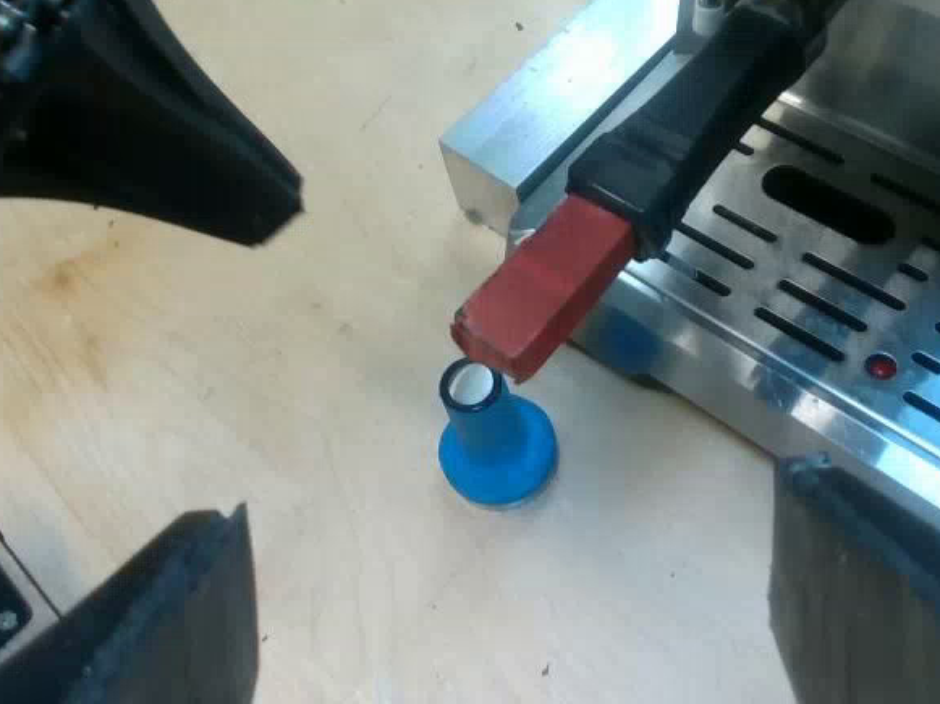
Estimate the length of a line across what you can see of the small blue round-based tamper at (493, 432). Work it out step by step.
Actual span ≈ 4.9 cm
Edge pixels: (442, 432), (555, 432)
Apparent span = 555 − 442 = 113 px
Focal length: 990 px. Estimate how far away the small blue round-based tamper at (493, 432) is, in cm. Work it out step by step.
Depth = focal length × actual span ÷ apparent span = 990 × 4.9 ÷ 113 = 42.9 cm
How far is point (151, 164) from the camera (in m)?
0.251
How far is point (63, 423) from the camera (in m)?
0.484
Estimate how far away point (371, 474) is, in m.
0.439
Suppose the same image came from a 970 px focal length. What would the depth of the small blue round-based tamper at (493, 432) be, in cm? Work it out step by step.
Depth = focal length × actual span ÷ apparent span = 970 × 4.9 ÷ 113 = 42.1 cm
